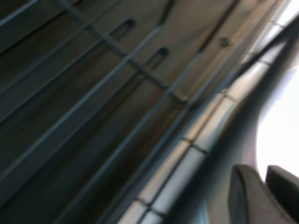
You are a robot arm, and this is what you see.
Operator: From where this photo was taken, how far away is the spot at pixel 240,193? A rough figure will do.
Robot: It's 97 millimetres away.
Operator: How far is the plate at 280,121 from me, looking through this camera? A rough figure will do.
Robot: The depth is 190 millimetres.
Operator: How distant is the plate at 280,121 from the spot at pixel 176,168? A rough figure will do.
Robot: Looks like 81 millimetres.
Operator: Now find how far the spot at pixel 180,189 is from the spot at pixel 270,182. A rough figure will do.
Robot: About 60 millimetres.
